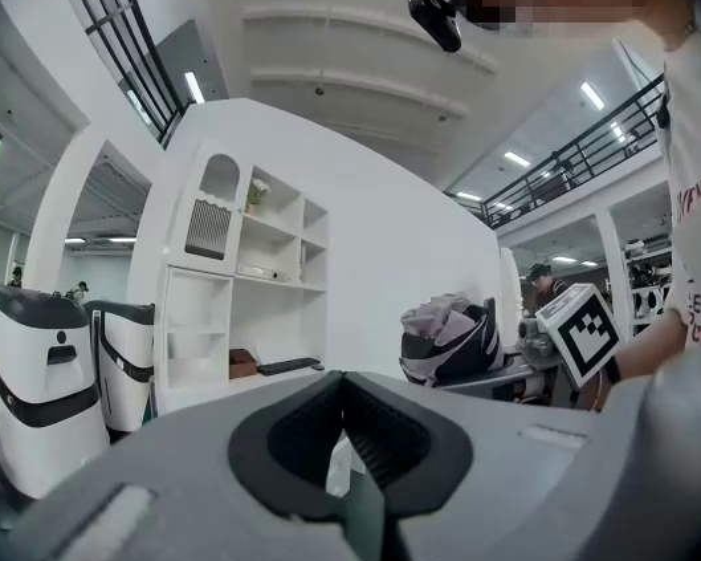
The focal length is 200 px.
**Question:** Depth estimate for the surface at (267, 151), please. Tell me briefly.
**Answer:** The camera is separated from the surface at (267, 151) by 1.6 m.

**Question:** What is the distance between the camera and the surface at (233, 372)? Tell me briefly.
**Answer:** The surface at (233, 372) appears at a camera distance of 0.9 m.

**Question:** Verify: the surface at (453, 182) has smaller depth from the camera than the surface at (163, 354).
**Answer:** no

